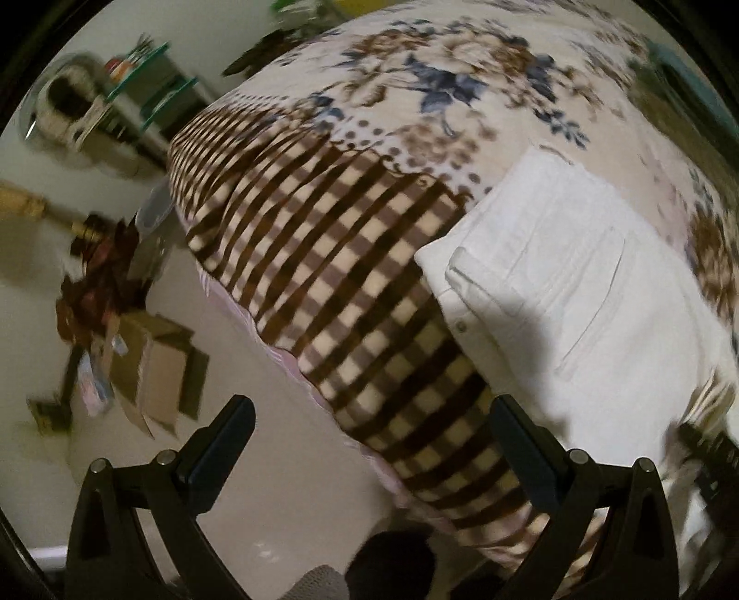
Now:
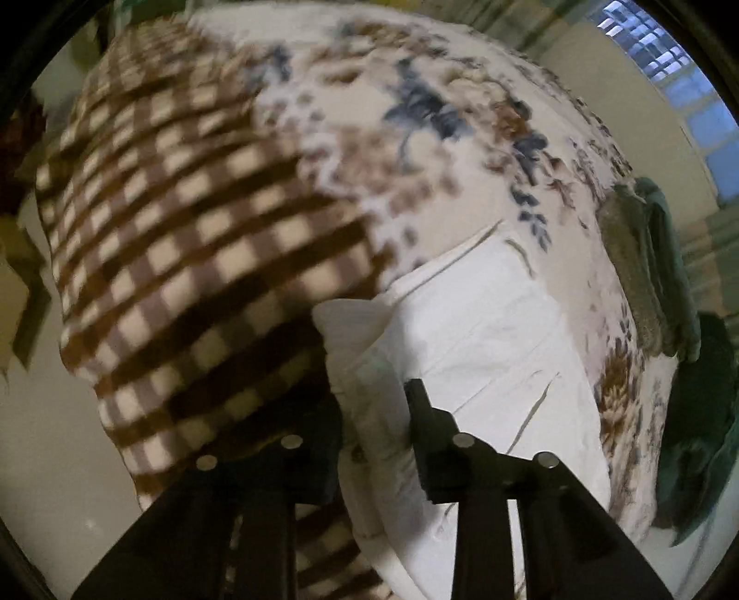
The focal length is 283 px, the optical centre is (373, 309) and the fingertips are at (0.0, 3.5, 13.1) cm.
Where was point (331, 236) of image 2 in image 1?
[425, 196]
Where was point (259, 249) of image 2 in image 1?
[384, 219]
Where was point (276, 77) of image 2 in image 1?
[334, 118]
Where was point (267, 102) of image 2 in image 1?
[340, 136]
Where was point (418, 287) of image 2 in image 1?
[490, 206]
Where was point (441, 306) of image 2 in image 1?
[510, 210]
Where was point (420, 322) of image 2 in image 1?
[498, 229]
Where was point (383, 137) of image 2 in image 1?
[427, 123]
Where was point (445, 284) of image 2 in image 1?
[507, 195]
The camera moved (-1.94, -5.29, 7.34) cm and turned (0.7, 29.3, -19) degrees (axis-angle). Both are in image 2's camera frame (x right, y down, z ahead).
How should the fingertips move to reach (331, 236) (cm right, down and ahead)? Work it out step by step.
In image 1: (425, 196)
Lens distortion: too large to triangulate
Depth by eye ≈ 15.4 cm
Right of the camera = (x − centre x) × depth / focal length = (331 − 373) × 15.4 / 283 = -2.3 cm
Down from the camera = (y − centre y) × depth / focal length = (236 − 309) × 15.4 / 283 = -4.0 cm
From the fingertips = (right, down, depth) − fingertips = (-2.3, -4.0, 15.4) − (0.0, 3.5, 13.1) = (-2.3, -7.5, 2.3) cm
Is that point where the fingertips would close? no
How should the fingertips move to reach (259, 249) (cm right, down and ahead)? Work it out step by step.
In image 1: (384, 219)
Lens distortion: small
Corrected for the turn = (384, 219) rotated by (-0.7, -29.3, 19) degrees = (265, 199)
Parallax in y = 199 − 249 = -50 px
Pixels from centre = 199 − 309 = -110 px
Depth = (focal length × move down − pixels from centre × move ahead) / parallax = (283 × (-5.29) − (-110) × 7.34) / (-50) = (-1497.07 − (-807.4)) / (-50) = -689.67 / (-50) = 13.8 cm
Right of the camera ≈ -6.0 cm
Down from the camera ≈ -3.2 cm
From the fingertips = (right, down, depth) − fingertips = (-6.0, -3.2, 13.8) − (0.0, 3.5, 13.1) = (-6.0, -6.7, 0.7) cm
Is that point where the fingertips would close? no
